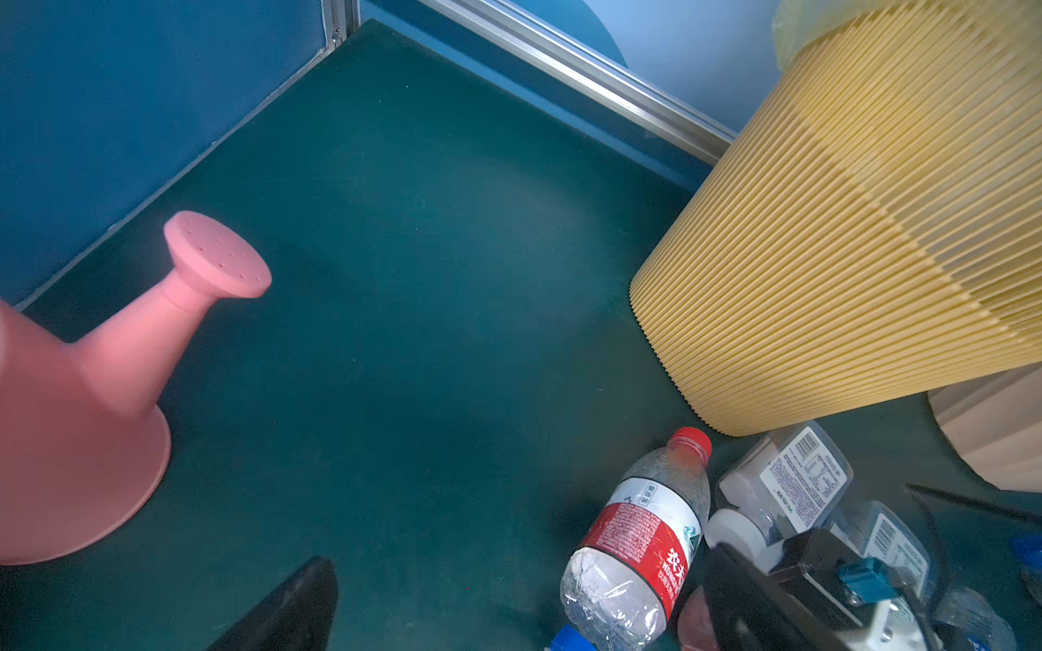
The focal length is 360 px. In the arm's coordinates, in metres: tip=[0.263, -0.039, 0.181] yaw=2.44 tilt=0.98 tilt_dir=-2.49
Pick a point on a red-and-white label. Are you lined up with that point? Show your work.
Red-and-white label: at (642, 536)
Going straight down, the gripper lands at: (428, 567)
Offset right in the picture ≈ 0.116 m
Offset up in the picture ≈ 0.014 m
Picture right, in the arm's axes = (cos(yaw), sin(yaw)) = (cos(2.44), sin(2.44)) = (-0.764, 0.645)
Picture up, in the arm's axes = (-sin(yaw), cos(yaw)) = (-0.645, -0.764)
Move = offset right × picture right + offset up × picture up = 0.116 × (-0.764, 0.645) + 0.014 × (-0.645, -0.764) = (-0.098, 0.064) m
Target = tip + move = (0.263, -0.039) + (-0.098, 0.064) = (0.165, 0.025) m
Length of the move = √((-0.098)² + 0.064²) = 0.117 m
Lined up (within 0.02 m)? 0.117 ≥ 0.02, so no
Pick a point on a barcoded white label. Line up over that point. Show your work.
Barcoded white label: at (790, 484)
Going straight down, the gripper lands at: (428, 567)
Offset right in the picture ≈ 0.287 m
Offset up in the picture ≈ 0.054 m
Picture right, in the arm's axes = (cos(yaw), sin(yaw)) = (cos(2.44), sin(2.44)) = (-0.764, 0.645)
Picture up, in the arm's axes = (-sin(yaw), cos(yaw)) = (-0.645, -0.764)
Move = offset right × picture right + offset up × picture up = 0.287 × (-0.764, 0.645) + 0.054 × (-0.645, -0.764) = (-0.254, 0.144) m
Target = tip + move = (0.263, -0.039) + (-0.254, 0.144) = (0.009, 0.105) m
Length of the move = √((-0.254)² + 0.144²) = 0.292 m
Lined up before moving (within 0.02 m)? 0.292 ≥ 0.02, so no
